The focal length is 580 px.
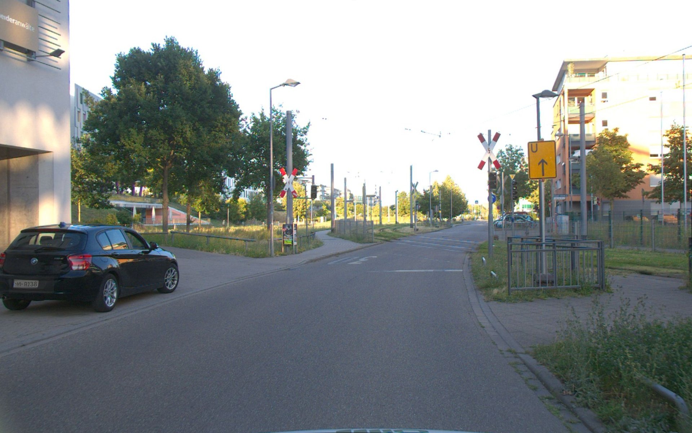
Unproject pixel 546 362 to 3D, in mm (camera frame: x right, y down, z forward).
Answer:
(2117, 1544, 6336)

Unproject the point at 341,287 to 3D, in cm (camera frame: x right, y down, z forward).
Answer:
(-24, 171, 1405)

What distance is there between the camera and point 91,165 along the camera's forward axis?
3697 cm

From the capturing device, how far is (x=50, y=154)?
21.2 metres

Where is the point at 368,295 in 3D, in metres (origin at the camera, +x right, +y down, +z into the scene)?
(0.37, 1.68, 12.40)

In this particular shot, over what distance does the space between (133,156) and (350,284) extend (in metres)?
19.8

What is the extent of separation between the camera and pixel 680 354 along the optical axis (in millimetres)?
4608

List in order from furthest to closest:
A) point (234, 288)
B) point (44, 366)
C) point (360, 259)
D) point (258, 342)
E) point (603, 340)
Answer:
point (360, 259) → point (234, 288) → point (258, 342) → point (44, 366) → point (603, 340)

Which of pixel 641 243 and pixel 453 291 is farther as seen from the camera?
pixel 641 243

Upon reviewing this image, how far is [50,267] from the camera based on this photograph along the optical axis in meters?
8.86

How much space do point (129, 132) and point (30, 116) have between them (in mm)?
9842

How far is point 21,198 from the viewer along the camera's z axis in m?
21.3

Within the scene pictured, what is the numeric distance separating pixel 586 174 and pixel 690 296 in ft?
98.1

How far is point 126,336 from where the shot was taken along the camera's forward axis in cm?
815

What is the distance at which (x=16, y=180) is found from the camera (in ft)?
69.7

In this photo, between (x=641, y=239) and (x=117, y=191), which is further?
(x=117, y=191)

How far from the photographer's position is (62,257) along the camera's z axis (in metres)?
9.22

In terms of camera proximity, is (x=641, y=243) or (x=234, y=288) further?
(x=641, y=243)

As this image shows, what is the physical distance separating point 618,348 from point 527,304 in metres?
5.87

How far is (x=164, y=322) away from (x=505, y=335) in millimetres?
5258

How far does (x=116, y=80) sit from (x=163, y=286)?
23610mm

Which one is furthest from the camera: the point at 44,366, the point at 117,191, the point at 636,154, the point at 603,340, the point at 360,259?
the point at 636,154

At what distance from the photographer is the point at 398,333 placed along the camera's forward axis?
26.7ft
